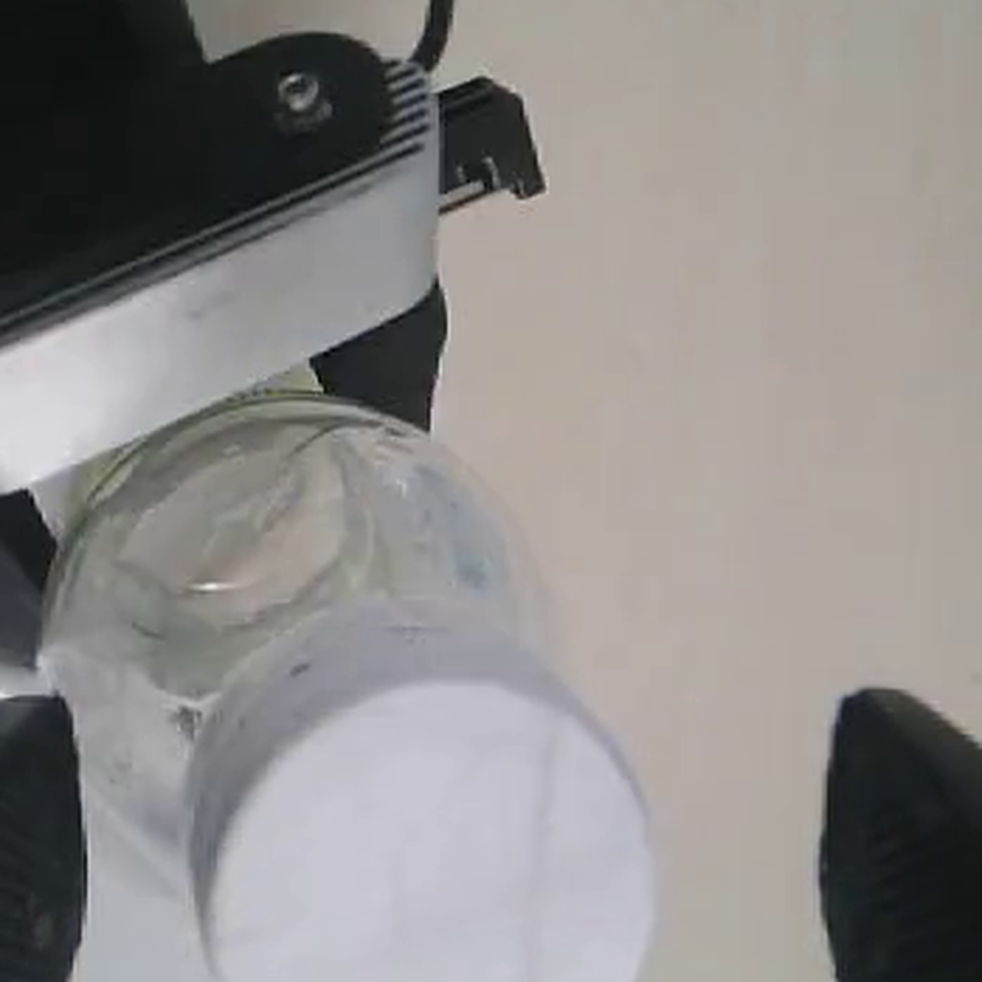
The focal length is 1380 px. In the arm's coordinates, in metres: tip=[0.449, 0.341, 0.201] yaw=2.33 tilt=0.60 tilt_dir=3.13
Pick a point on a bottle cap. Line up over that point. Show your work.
Bottle cap: pixel (420, 901)
Going straight down, the gripper lands at: (461, 798)
Offset right in the image ≈ -0.004 m
Offset up in the image ≈ -0.009 m
Image right, in the arm's axes = (cos(yaw), sin(yaw)) = (cos(2.33), sin(2.33)) = (-0.688, 0.725)
Image up, in the arm's axes = (-sin(yaw), cos(yaw)) = (-0.725, -0.688)
Move = offset right · image right + offset up · image up = -0.004 · (-0.688, 0.725) + (-0.009) · (-0.725, -0.688) = (0.009, 0.003) m
Target = tip + move = (0.449, 0.341) + (0.009, 0.003) = (0.458, 0.344) m
Length of the move = √(0.009² + 0.003²) = 0.009 m
Lined up before moving (within 0.02 m)? 0.009 < 0.02, so yes
